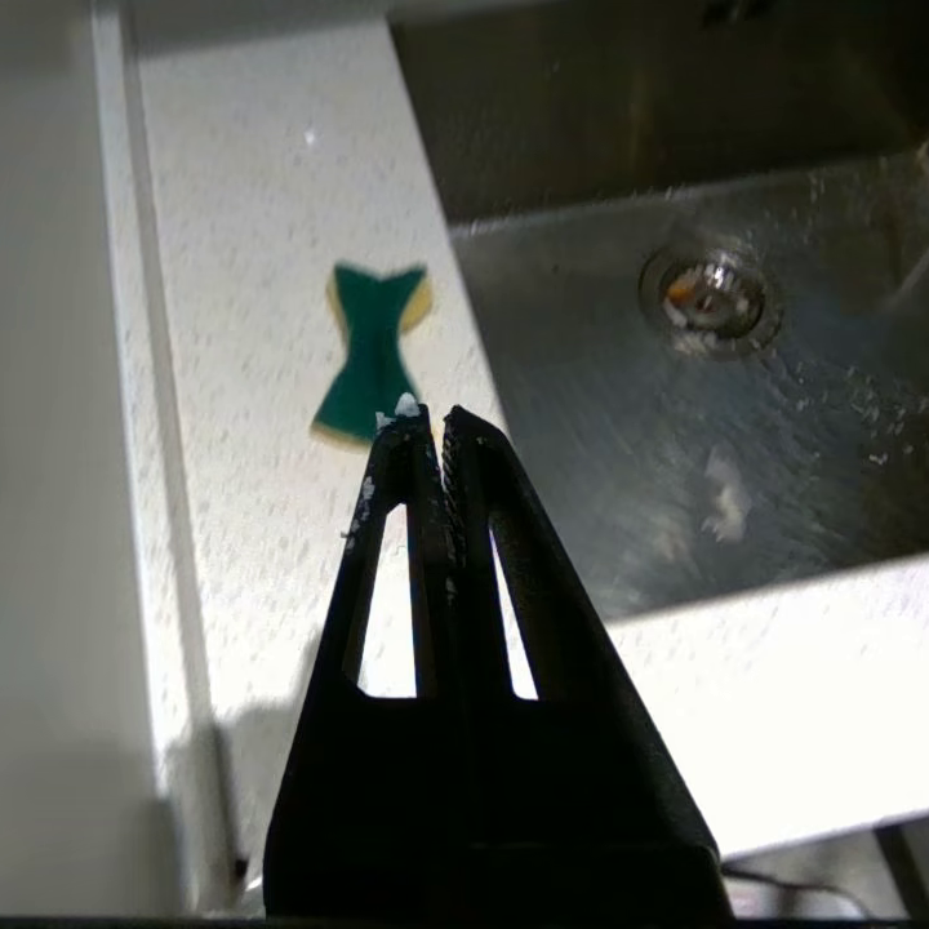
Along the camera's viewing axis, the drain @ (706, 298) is 26.5 inches out.
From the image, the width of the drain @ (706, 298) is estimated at 4.2 inches.
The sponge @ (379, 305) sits 16.1 inches from the camera.
